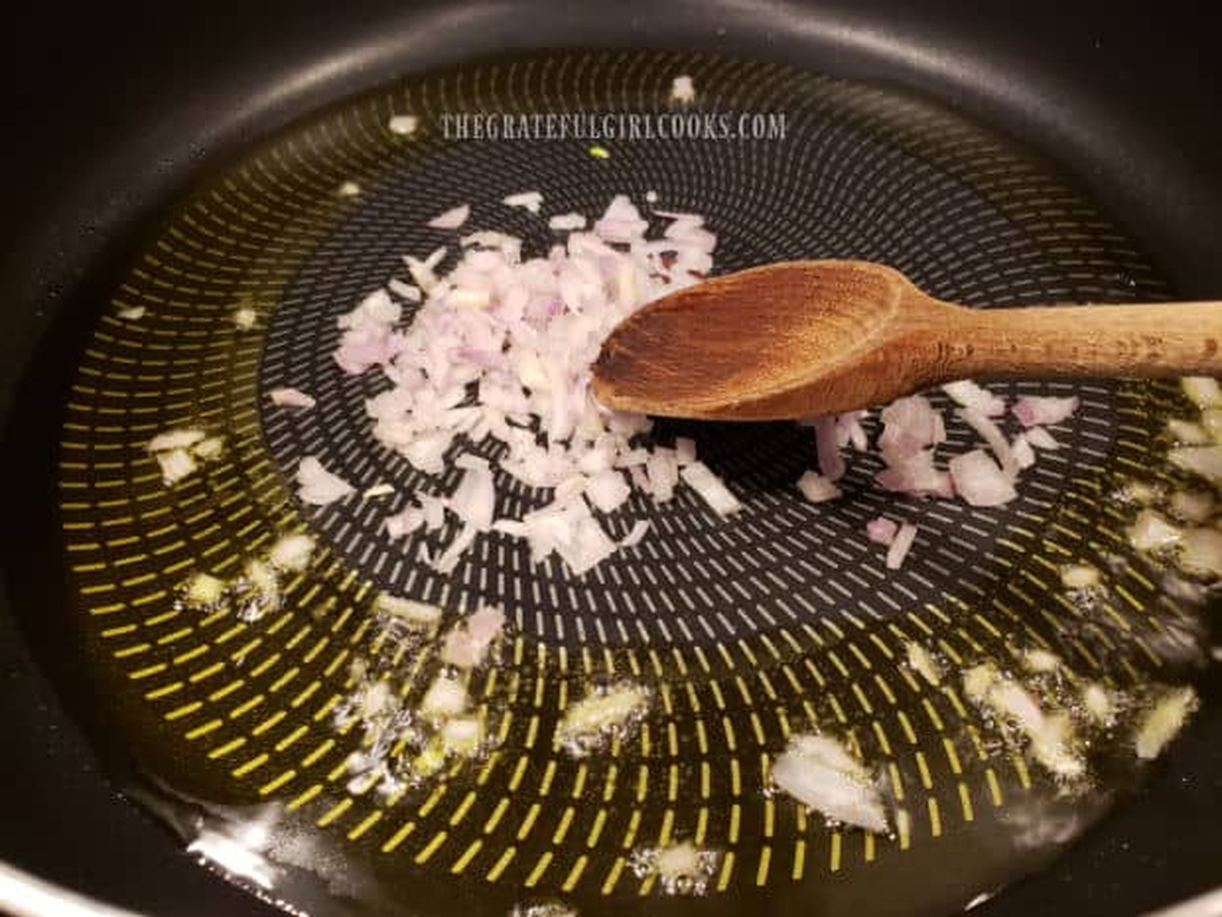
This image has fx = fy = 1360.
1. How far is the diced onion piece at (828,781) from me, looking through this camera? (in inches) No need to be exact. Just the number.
8
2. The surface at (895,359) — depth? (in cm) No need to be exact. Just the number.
22
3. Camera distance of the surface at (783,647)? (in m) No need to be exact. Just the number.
0.22
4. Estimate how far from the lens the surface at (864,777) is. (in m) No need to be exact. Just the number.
0.21
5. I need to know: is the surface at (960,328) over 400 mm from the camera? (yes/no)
No.
